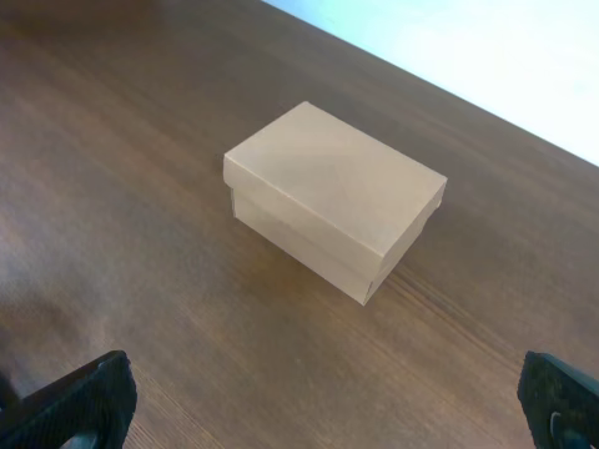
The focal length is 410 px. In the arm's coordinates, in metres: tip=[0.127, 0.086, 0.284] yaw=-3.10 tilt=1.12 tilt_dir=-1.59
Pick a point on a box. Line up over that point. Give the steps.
Box: pixel (336, 197)
Where the gripper would land: below the picture
Gap right in the picture ~ 0.028 m
Gap up in the picture ~ 0.240 m
Picture right, in the arm's axes = (cos(yaw), sin(yaw)) = (cos(-3.10), sin(-3.10)) = (-0.999, -0.042)
Picture up, in the arm's axes = (-sin(yaw), cos(yaw)) = (0.042, -0.999)
Move = gap right * picture right + gap up * picture up = 0.028 * (-0.999, -0.042) + 0.240 * (0.042, -0.999) = (-0.018, -0.241) m
Goal = tip + move = (0.127, 0.086) + (-0.018, -0.241) = (0.109, -0.155) m
Distance to move = sqrt((-0.018)**2 + (-0.241)**2) = 0.242 m
Lined up before moving (within 0.02 m)? 0.242 >= 0.02, so no
